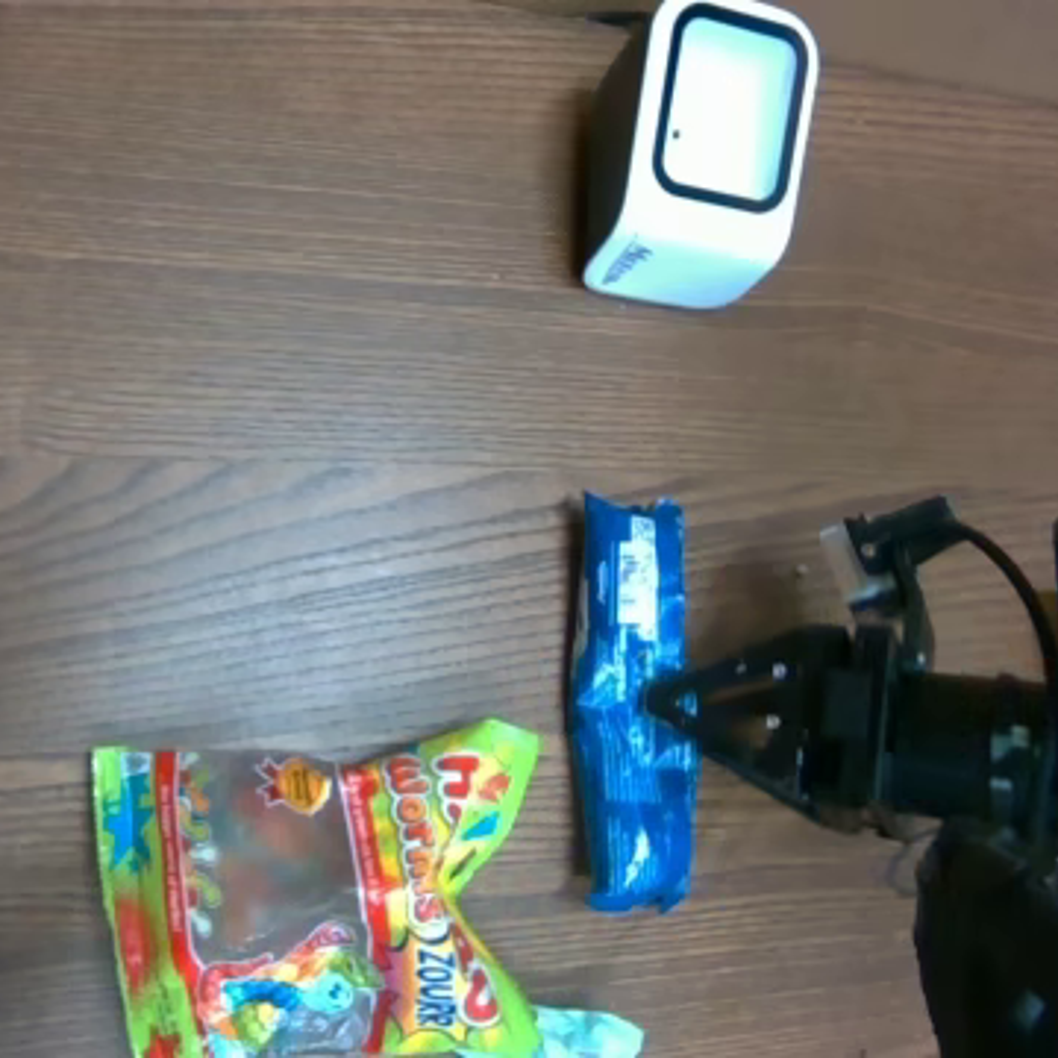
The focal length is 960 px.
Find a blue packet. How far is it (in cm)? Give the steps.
Location: (636, 759)
Endpoints: (616, 507), (645, 903)
Size in pixels = √((645 − 616)² + (903 − 507)²) = 397 px
Real size ≈ 17.2 cm
Depth = focal length × real size / size in pixels = 960 × 17.2 / 397 = 41.6 cm
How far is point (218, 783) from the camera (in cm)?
37.3
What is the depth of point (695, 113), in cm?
43.2
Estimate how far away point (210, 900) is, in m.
0.352
